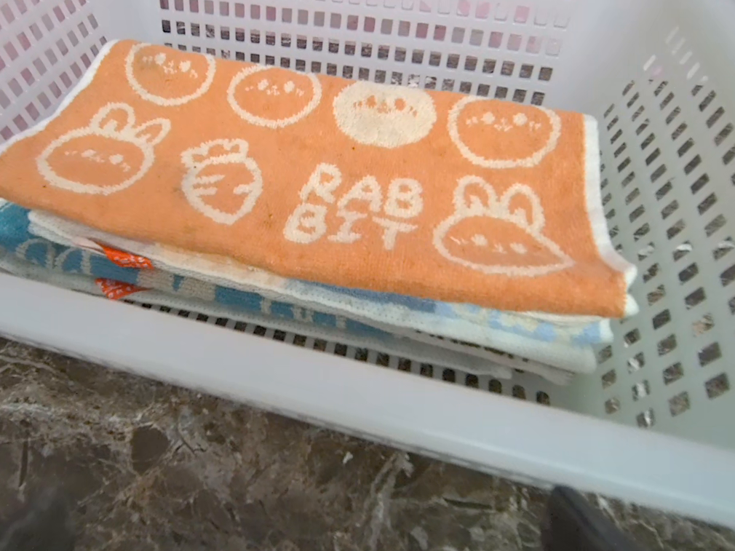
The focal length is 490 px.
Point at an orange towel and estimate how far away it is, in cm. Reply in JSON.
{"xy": [303, 177], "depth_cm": 22.2}
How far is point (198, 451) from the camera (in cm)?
19.9
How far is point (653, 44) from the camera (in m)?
0.23
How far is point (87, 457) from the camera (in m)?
0.20
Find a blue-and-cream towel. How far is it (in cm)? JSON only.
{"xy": [30, 244], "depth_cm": 22.1}
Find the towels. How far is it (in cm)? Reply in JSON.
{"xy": [286, 266], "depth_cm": 18.4}
